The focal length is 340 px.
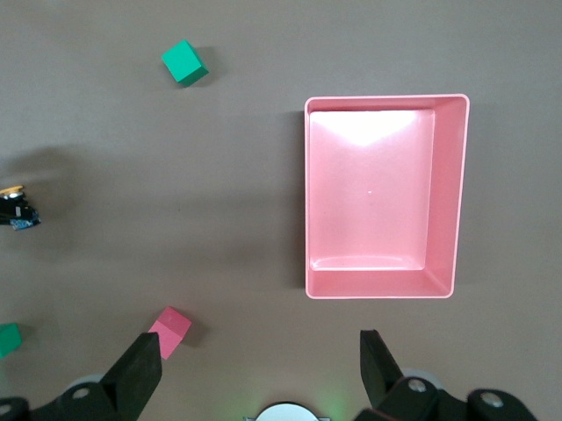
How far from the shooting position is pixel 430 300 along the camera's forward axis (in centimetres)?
66.1

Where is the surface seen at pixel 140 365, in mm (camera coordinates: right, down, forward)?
(-54, 59, 129)

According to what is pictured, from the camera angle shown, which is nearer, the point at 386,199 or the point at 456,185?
the point at 456,185

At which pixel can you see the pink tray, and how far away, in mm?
[445,194], 564 mm

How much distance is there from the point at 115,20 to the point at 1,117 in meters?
0.284

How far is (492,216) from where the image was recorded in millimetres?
620

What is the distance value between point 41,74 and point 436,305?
0.856m

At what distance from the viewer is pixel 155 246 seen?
0.665 meters

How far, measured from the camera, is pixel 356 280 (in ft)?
2.030

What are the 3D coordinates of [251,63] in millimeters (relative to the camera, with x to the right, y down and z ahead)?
(-55, -257, 586)

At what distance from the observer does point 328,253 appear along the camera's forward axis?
65.1cm

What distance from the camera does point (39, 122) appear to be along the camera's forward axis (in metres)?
0.625

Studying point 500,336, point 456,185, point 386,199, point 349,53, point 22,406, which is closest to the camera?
point 22,406

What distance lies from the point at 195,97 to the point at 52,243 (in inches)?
16.28

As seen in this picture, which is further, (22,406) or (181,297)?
(181,297)

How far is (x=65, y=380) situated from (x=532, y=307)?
987 mm

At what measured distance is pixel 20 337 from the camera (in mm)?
724

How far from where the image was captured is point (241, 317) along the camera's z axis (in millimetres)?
689
